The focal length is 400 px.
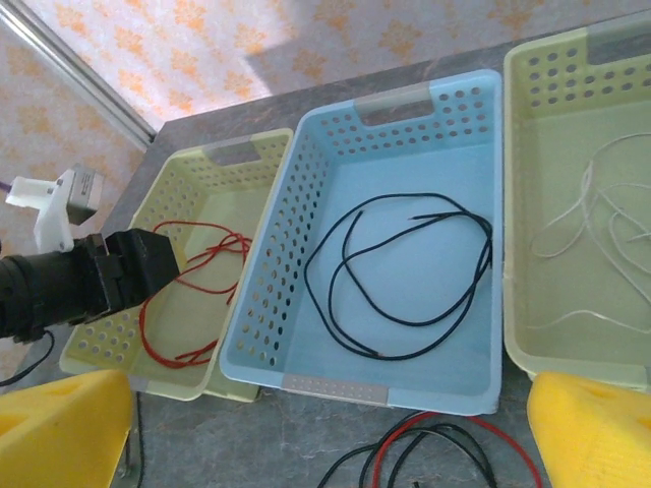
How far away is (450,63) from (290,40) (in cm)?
23.1

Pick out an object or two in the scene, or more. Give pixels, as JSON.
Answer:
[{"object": "white cable", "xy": [590, 203]}]

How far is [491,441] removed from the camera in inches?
11.04

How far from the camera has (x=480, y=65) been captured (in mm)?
489

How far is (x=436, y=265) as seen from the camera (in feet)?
1.204

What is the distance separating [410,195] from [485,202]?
7.7 cm

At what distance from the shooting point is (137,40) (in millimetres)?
644

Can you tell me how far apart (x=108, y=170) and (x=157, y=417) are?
21.67 inches

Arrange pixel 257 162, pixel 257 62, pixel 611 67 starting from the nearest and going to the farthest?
pixel 611 67
pixel 257 162
pixel 257 62

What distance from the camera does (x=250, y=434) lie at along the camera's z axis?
36.3 cm

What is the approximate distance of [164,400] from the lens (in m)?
0.428

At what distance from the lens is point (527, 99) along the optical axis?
388mm

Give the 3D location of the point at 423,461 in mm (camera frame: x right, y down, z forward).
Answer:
(70, 163, 292)

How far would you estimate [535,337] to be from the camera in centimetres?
30.0

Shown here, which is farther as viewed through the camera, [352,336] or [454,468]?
[352,336]

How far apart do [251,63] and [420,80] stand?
27.3 cm

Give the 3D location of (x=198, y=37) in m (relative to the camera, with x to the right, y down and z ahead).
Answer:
(-0.202, -0.315, 0.611)

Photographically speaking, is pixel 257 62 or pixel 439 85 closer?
pixel 439 85
